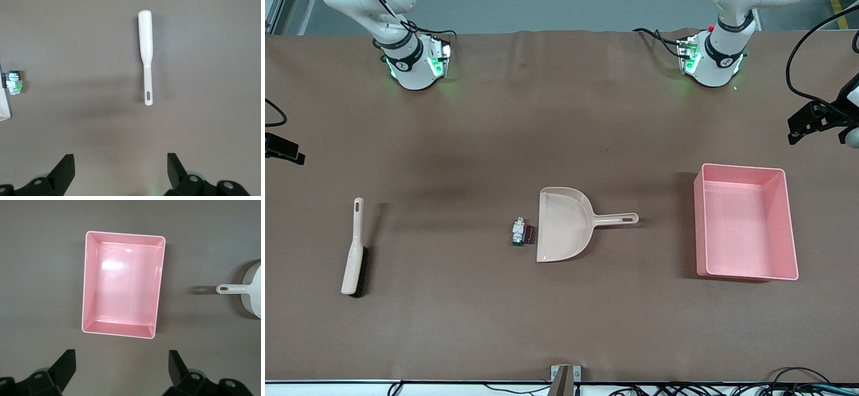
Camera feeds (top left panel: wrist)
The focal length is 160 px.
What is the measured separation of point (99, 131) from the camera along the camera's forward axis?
0.598 meters

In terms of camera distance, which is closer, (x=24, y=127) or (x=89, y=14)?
(x=89, y=14)

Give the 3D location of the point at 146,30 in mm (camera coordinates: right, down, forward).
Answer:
(44, -198, 461)

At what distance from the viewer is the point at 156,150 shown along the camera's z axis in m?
0.605

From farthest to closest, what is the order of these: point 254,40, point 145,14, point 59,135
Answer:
point 59,135 > point 254,40 > point 145,14

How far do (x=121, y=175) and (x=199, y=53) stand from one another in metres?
0.544

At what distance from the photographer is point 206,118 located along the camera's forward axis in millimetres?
561

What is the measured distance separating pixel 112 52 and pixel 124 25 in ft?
0.294

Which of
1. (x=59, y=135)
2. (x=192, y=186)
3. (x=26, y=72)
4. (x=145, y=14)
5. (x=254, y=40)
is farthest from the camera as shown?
(x=59, y=135)

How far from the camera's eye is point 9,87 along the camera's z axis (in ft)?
1.762

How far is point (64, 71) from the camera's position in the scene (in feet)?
1.800

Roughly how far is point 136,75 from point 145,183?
445 mm

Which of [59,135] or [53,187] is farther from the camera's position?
[59,135]

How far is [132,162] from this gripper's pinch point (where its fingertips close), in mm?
498

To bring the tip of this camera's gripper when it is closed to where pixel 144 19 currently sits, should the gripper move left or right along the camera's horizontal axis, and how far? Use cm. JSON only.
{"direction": "right", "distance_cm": 5.0}

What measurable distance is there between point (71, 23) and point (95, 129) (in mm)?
377

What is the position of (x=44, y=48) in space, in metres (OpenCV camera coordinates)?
(-0.296, -0.171, 0.533)

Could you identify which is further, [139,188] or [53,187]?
[139,188]

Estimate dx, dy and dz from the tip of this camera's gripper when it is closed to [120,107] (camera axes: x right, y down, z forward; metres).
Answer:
(-0.027, -0.026, 0.406)

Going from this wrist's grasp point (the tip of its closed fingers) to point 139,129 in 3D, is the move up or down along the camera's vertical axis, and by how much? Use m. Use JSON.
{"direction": "down", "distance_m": 0.055}

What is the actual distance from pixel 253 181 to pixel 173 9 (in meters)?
0.705

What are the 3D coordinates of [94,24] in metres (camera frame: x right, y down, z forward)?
(-0.121, -0.238, 0.506)

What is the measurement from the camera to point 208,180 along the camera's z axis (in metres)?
0.625

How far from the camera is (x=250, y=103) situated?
539mm

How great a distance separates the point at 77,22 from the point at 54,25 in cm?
7.9

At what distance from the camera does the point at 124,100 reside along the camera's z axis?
562mm

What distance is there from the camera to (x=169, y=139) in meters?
0.590
